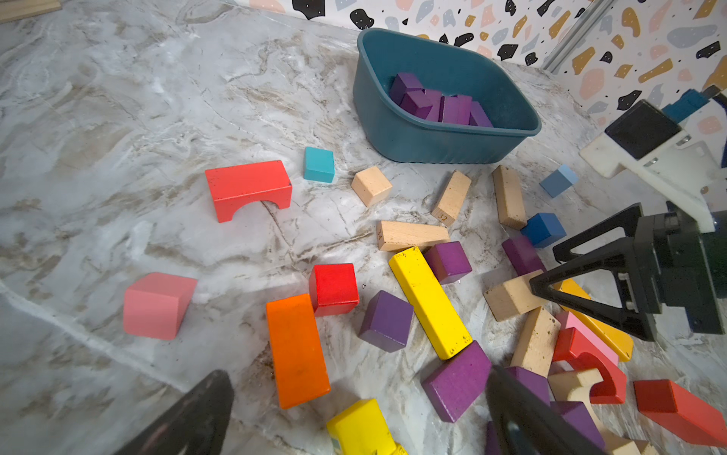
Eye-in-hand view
Is a leftward sweep from the image centre the one that risks meeting the red block located at (246, 184)?
A: yes
B: no
A: yes
If y coordinates were measured upward from the bottom edge of the photo, which of the orange block located at (301, 373) or the red block located at (246, 184) would have the larger y?
A: the red block
B: the orange block
A: the red block
Is this statement true or false: the yellow bar located at (437, 316) is not to the right of the orange block located at (301, 373)?
A: true
B: false
B: false
If I nudge the red block located at (246, 184) away from the yellow bar located at (437, 316), which way does it travel in the photo, right or left?
A: right
B: left
B: left
Counting pixel rows from the top of the image, which of the red block located at (246, 184) or the orange block located at (301, 373) has the lower row index?
A: the red block
B: the orange block
A: the red block
